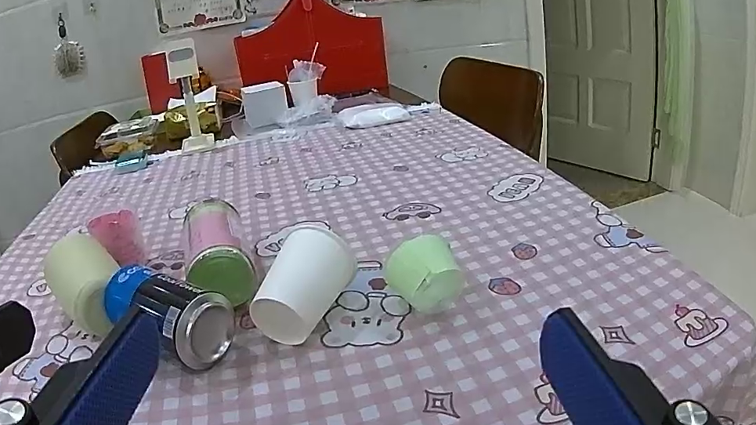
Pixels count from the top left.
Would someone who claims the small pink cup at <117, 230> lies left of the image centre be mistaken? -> no
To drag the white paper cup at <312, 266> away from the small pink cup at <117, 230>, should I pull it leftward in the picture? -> no
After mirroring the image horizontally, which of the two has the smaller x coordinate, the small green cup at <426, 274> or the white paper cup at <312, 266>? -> the small green cup
